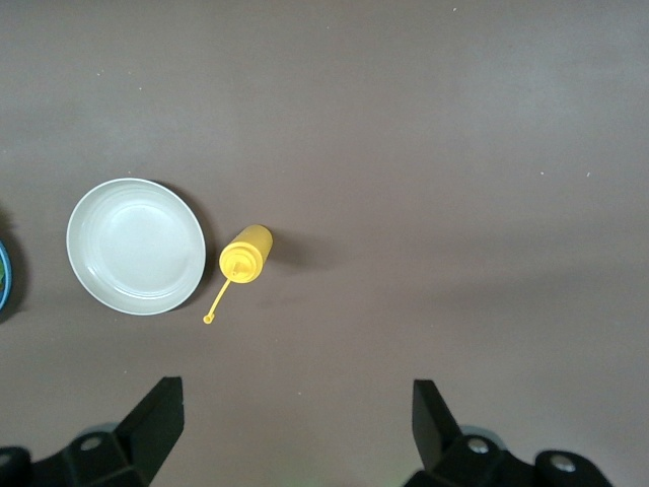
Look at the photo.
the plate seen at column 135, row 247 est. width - 7.9 inches
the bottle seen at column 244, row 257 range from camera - 16.6 inches
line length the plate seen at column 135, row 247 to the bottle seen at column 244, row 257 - 9.6 inches
